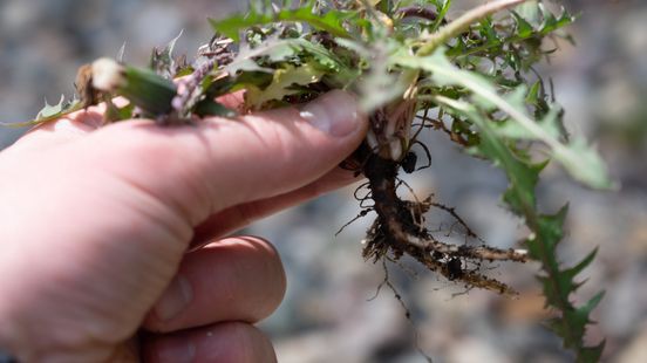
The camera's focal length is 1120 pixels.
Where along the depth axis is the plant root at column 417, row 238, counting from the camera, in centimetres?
roughly 28.5 centimetres
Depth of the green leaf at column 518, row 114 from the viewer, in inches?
roughly 9.6 inches
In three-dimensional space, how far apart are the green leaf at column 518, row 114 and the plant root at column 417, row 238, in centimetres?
roughly 5.3 centimetres
